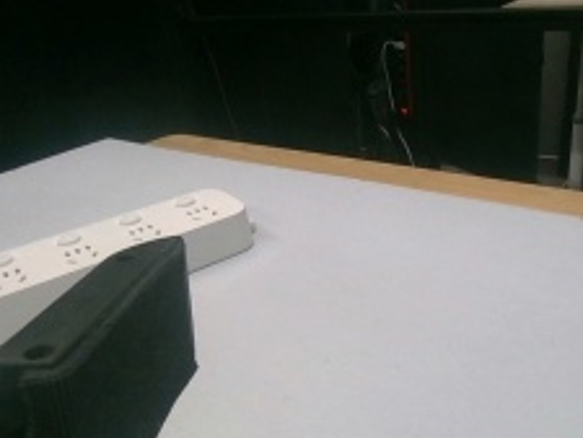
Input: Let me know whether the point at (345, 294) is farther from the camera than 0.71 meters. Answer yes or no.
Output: No.
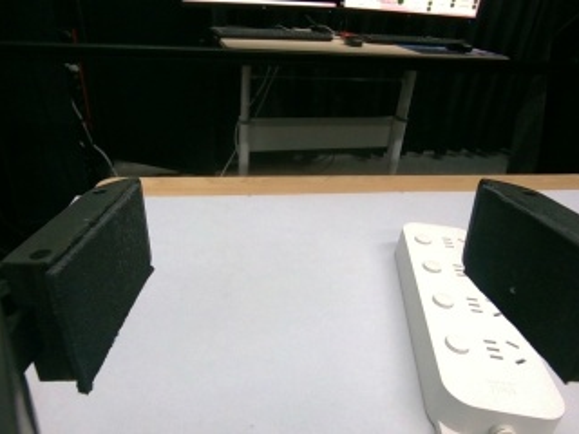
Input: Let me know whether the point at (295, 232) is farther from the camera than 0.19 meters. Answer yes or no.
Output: Yes.
